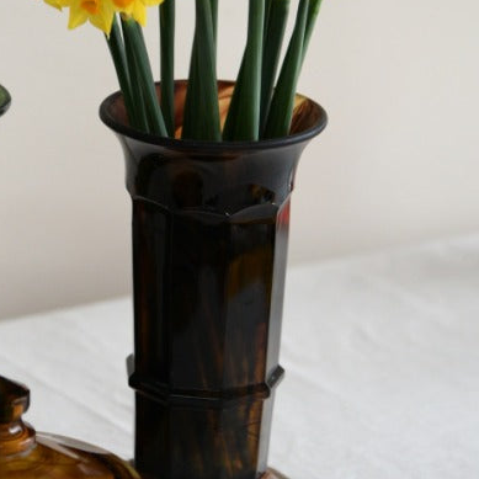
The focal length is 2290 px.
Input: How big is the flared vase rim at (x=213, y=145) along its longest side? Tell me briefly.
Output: Maybe 0.099 metres.
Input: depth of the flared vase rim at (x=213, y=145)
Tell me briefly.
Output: About 1.029 metres.
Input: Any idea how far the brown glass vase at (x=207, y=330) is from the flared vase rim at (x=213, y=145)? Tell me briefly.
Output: About 0.093 metres apart.
